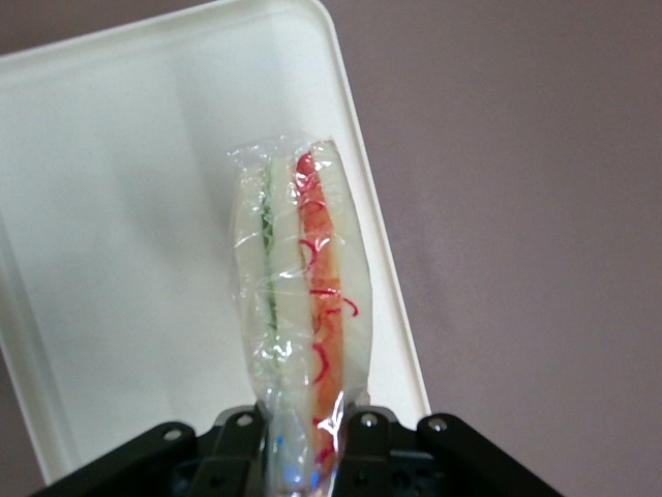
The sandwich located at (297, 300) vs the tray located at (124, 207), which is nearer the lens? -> the sandwich
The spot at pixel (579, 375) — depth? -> approximately 287 mm
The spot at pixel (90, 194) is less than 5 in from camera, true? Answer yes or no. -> no
